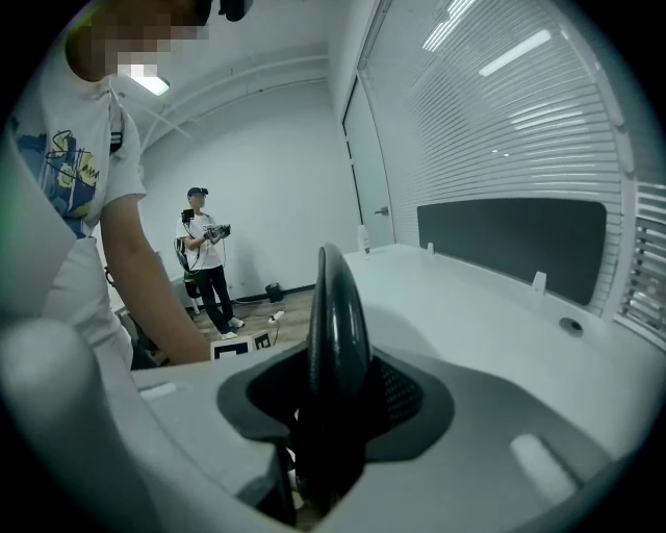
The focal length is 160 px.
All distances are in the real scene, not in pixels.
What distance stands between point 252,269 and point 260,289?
0.361 m

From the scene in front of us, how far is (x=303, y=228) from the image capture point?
2.185 metres

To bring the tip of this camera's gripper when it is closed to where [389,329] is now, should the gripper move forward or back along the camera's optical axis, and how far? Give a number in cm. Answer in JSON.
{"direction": "forward", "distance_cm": 20.2}

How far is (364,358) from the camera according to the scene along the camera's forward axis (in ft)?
0.263

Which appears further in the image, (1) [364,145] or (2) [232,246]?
(2) [232,246]

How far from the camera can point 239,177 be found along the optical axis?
1.909 m

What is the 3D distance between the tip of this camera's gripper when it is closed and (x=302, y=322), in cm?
171.6

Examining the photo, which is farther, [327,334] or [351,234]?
[351,234]

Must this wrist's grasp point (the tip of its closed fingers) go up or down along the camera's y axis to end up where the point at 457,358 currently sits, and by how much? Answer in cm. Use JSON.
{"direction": "down", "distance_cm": 9.6}

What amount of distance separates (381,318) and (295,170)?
90.63 inches

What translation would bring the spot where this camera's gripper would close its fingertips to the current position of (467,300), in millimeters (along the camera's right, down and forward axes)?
(337, 30, 214)

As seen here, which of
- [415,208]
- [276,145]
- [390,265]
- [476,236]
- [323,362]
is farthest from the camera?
[276,145]

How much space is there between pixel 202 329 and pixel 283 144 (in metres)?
2.934

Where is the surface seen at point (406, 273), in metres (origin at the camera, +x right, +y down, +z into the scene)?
(0.269, 0.024, 0.570)

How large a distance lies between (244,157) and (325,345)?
109.02 inches

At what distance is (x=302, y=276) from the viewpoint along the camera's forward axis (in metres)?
2.377

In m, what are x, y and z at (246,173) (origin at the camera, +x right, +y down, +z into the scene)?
(-1.312, -1.371, 1.904)

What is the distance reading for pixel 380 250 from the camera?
1.001 meters

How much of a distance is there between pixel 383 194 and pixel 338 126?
5.029 ft

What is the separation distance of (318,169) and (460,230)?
2.061 meters

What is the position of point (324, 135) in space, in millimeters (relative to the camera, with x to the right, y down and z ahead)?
(-171, -1900, 1873)

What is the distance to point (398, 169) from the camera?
89.3cm

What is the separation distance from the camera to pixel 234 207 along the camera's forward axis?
79.12 inches

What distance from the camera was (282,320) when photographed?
5.855 ft

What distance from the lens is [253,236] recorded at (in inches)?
84.48

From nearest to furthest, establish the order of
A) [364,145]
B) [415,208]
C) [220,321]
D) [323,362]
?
[323,362], [415,208], [364,145], [220,321]

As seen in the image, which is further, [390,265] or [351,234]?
[351,234]
